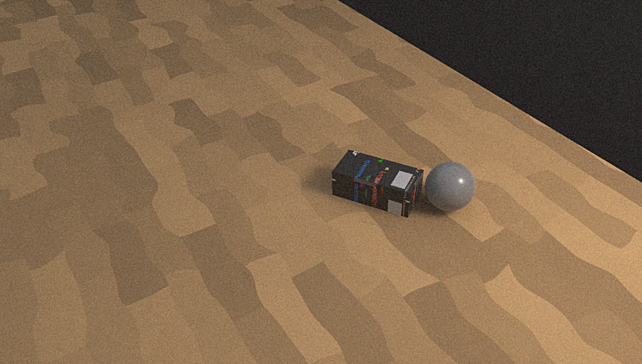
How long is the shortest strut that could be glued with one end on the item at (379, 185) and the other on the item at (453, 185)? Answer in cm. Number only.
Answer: 0.4
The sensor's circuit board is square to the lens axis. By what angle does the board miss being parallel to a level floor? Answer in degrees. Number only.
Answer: 51
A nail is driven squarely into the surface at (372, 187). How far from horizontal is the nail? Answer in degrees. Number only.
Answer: 0
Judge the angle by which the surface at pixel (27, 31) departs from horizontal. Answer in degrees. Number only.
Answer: 0
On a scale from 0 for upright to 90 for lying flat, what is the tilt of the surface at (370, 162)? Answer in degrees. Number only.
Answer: 90
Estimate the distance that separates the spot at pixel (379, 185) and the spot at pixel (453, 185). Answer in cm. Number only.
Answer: 6.1
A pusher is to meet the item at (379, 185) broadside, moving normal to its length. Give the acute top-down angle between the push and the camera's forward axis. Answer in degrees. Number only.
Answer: 26
